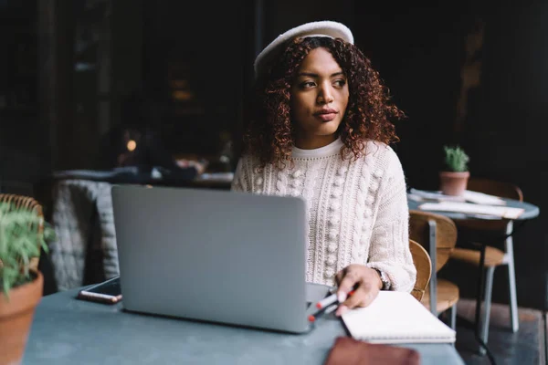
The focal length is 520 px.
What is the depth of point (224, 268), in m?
0.84
